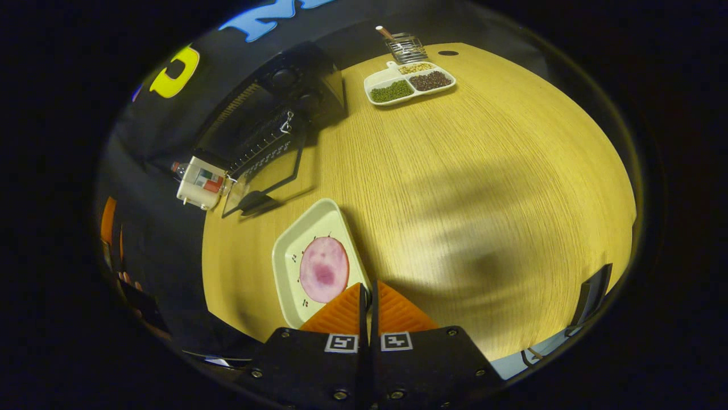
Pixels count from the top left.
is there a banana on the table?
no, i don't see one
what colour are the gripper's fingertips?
orange
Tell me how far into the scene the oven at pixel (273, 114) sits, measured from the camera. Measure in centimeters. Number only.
34.6
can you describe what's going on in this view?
a gripper with two fingers is over a wooden table, next to a pale tray holding a round pink item. farther back there's a divided dish with small bits of food-like stuff in it, and a black oven with its door open on the left. the view is round and dark at the edges, like a fisheye lens.
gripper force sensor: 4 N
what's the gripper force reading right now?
4 N
